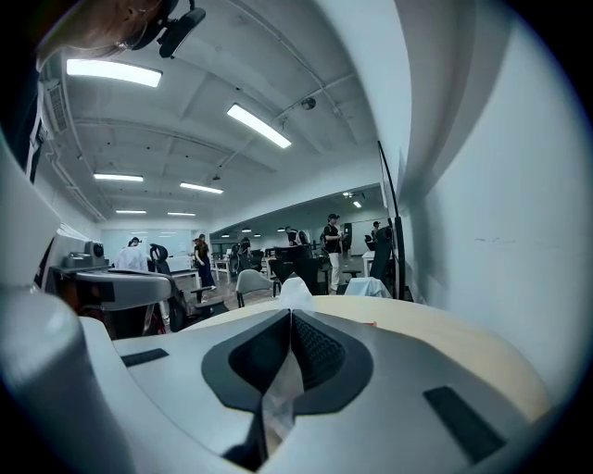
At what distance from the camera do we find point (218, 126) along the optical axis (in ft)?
6.64

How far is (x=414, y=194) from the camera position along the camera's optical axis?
1.18 meters

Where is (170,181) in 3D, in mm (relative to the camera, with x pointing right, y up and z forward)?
(-4170, 1922, 3591)

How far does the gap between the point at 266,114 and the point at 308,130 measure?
86.6 cm

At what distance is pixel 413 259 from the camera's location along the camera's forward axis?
1585 mm

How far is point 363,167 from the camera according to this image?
8.563 ft

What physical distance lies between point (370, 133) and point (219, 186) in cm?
485.2

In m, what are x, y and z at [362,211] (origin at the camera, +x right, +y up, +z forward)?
(2.461, 0.993, 4.709)

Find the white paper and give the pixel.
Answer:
(295,293)

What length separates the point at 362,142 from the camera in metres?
2.51

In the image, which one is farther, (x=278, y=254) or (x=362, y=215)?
(x=362, y=215)

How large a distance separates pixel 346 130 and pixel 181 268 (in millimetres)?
4150

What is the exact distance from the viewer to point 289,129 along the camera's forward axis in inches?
91.50

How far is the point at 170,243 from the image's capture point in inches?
182.07

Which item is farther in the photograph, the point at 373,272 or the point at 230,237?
the point at 230,237

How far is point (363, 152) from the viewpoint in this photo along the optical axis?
8.463ft

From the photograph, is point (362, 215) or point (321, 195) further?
point (362, 215)

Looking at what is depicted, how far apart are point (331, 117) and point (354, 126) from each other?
1.549 feet
